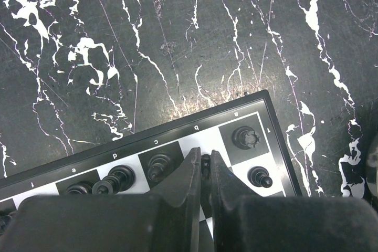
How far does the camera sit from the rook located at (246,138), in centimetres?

17.0 cm.

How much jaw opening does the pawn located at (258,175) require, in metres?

0.016 m.

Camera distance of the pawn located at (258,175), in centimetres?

16.8 cm.

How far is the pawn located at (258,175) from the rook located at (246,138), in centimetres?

2.9 cm.

